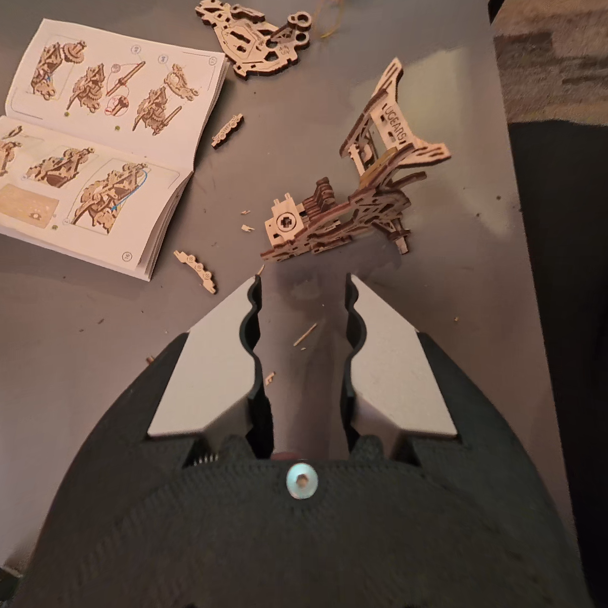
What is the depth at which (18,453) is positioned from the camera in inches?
6.75

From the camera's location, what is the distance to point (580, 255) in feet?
0.549

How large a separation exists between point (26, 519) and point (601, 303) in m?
0.395

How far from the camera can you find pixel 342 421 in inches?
6.30

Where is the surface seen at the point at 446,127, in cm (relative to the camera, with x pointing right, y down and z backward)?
(10.3, -12.7, -18.4)

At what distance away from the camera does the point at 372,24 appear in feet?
0.650

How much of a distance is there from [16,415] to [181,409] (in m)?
0.203

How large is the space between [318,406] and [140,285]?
0.149m

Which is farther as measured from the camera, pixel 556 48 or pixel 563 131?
pixel 556 48

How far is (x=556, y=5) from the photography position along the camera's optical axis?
3.128 feet

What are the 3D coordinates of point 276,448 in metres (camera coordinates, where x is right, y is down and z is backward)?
(-0.018, 0.092, -0.163)

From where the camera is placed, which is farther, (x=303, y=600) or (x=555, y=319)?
(x=555, y=319)

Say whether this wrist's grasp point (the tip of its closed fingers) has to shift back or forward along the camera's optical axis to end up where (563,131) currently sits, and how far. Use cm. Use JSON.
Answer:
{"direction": "forward", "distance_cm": 3.5}

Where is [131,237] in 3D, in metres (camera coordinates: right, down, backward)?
(-0.114, -0.044, -0.169)

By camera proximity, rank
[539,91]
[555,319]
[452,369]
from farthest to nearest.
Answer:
1. [539,91]
2. [555,319]
3. [452,369]

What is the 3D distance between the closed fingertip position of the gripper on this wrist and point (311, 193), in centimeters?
7.1

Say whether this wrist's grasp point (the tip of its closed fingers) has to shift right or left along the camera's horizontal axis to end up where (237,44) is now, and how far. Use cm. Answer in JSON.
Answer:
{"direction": "left", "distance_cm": 5.2}

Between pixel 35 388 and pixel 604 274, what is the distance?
387 mm

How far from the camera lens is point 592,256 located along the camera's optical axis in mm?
167

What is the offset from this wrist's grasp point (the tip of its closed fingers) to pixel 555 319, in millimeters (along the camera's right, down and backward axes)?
(161, 26, -12)

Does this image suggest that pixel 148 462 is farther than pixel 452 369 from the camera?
No

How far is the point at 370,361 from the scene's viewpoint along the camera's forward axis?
80 mm

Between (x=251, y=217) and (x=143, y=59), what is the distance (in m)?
0.151

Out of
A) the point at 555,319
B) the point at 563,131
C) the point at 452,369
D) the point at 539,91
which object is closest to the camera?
the point at 452,369

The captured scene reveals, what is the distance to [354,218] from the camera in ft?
0.491

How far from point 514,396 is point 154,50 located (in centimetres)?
35.2

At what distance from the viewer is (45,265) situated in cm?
18.8
